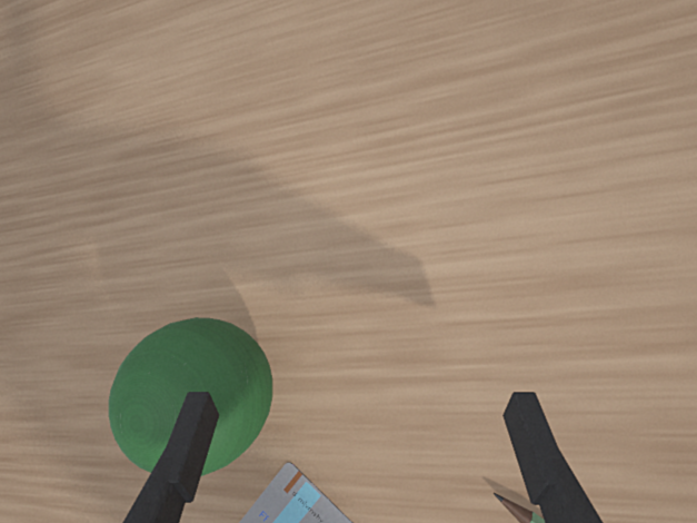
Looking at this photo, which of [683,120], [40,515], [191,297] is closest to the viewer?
[683,120]

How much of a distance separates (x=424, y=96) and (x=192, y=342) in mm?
148

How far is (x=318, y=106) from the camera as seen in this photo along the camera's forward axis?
189 mm

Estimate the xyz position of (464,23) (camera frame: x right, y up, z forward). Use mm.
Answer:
(52, 107, 170)

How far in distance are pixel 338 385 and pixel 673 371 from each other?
140 millimetres

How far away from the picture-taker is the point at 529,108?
16.2cm

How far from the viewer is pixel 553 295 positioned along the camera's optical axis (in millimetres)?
160

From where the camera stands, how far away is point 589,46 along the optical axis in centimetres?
15.6

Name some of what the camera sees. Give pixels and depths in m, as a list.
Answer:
- ball [180, 371]: 0.141 m

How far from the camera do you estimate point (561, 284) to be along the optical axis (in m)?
0.159

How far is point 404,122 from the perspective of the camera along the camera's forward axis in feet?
0.581

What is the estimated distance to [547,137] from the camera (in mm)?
160

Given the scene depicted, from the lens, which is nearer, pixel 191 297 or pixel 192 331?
pixel 192 331

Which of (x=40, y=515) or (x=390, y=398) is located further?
(x=40, y=515)

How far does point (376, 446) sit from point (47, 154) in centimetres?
26.3

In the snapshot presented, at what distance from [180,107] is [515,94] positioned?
0.570 ft

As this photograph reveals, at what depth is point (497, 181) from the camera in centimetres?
16.6

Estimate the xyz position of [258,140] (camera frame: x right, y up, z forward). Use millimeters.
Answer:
(-47, 63, 198)
